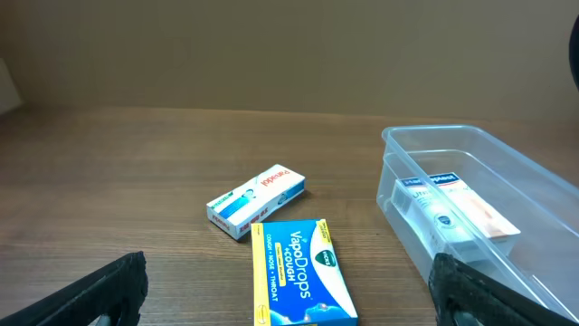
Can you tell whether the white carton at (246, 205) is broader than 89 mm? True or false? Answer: false
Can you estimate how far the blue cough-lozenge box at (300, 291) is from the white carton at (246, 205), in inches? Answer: about 4.7 in
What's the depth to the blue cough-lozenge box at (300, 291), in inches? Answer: about 9.5 in
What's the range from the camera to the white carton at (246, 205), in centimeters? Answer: about 32.8 cm
